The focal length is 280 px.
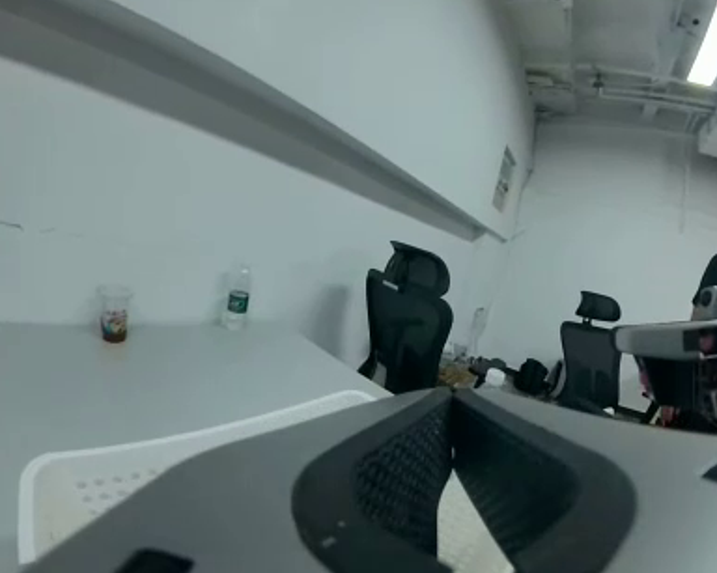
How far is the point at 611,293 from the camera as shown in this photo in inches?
79.64

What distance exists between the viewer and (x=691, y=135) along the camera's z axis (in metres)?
1.320

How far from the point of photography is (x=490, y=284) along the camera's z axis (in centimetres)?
272.1

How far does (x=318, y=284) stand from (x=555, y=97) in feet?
9.662

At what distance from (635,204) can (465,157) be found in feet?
6.814

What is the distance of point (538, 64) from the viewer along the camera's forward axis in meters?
1.692

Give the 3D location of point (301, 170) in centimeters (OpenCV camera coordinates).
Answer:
(-22.6, -42.3, 102.7)

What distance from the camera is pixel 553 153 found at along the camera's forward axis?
240.1cm

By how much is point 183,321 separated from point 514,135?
106.71 inches

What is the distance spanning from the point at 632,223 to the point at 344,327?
285.6 cm

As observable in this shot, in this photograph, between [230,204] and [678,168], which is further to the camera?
[678,168]

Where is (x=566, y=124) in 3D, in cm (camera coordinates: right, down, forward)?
(225.7, -185.6, 227.1)

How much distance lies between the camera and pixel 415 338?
105.7 centimetres

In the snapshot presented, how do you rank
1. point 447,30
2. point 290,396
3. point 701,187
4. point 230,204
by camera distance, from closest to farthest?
point 290,396, point 230,204, point 447,30, point 701,187

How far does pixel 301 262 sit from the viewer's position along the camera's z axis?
1.166 meters

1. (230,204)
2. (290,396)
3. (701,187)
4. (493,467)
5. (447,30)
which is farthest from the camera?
(701,187)

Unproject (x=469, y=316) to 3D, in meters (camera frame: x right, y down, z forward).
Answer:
(1.089, 0.319, 2.665)

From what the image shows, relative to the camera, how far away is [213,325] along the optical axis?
944 millimetres

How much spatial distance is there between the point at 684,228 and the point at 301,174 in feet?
10.871

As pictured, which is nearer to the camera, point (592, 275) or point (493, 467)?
point (493, 467)

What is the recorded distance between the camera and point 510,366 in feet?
8.863

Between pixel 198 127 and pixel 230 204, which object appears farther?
pixel 230 204

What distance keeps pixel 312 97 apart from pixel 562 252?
2752mm
